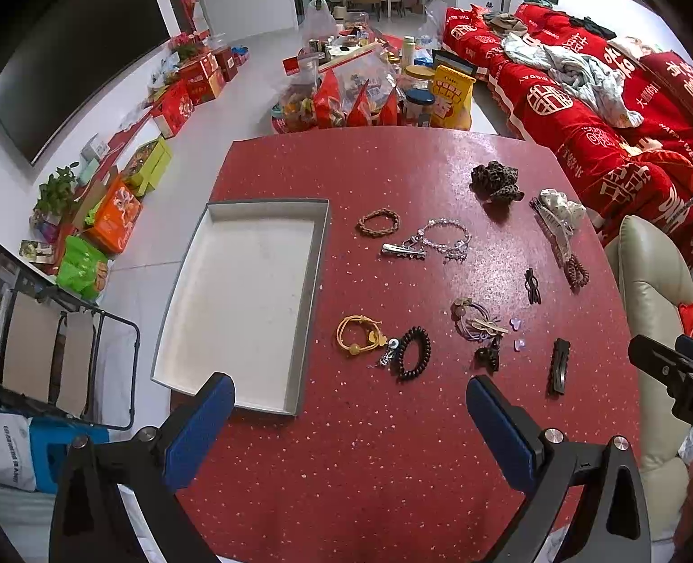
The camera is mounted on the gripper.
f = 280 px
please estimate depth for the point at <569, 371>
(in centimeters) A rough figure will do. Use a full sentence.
In this image, the depth of the point at <569, 371> is roughly 28 centimeters.
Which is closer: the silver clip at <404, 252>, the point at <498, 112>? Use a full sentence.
Between the silver clip at <404, 252> and the point at <498, 112>, the lens is nearest to the silver clip at <404, 252>.
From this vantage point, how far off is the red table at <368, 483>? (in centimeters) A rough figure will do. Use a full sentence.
Relative to the camera, the red table at <368, 483> sits at a depth of 25 centimeters.
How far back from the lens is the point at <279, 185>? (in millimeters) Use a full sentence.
Along the camera's viewing axis, the point at <279, 185> is 458 millimeters out.
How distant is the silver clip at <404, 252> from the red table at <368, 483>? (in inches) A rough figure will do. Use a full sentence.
Measured in 3D, the distance from the red table at <368, 483> to the silver clip at <404, 252> is 12 inches.
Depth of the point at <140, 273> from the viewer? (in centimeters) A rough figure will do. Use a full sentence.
Looking through the camera, the point at <140, 273> is about 108 centimeters away.
